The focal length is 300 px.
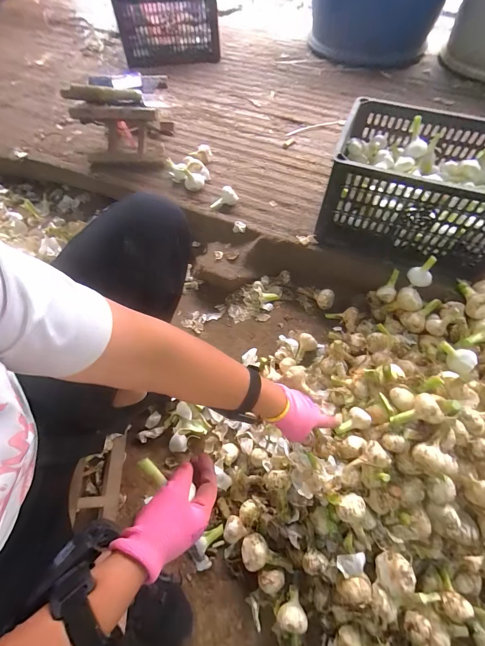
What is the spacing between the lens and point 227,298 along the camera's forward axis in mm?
854

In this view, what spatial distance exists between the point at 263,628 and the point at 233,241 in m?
0.853

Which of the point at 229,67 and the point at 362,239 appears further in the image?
the point at 229,67

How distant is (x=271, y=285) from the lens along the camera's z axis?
85.7 centimetres

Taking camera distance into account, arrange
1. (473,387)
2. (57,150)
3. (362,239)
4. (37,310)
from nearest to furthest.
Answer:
(37,310) → (473,387) → (362,239) → (57,150)

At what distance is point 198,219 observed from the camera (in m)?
0.907

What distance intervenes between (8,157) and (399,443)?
1.483m

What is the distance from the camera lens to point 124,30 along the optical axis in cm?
124.3

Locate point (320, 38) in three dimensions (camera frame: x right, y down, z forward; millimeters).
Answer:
(355, -1293, 1348)

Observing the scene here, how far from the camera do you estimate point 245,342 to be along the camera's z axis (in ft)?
2.643

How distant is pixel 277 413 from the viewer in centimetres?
45.0

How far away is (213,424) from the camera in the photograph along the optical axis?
69.5 centimetres

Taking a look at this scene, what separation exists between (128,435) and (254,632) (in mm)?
439

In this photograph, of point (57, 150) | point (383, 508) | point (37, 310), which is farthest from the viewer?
point (57, 150)

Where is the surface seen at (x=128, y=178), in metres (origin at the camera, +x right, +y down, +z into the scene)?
(-0.386, -0.488, 1.005)

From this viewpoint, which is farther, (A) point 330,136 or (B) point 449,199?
(A) point 330,136

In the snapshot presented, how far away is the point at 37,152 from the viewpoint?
3.425 ft

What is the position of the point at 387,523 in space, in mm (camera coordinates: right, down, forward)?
(255, 351, 520)

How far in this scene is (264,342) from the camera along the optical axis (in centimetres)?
79.6

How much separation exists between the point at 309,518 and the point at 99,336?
512 mm

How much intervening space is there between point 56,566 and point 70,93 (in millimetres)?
1089

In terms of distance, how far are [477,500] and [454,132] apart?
0.811 metres

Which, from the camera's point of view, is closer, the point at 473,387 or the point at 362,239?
the point at 473,387
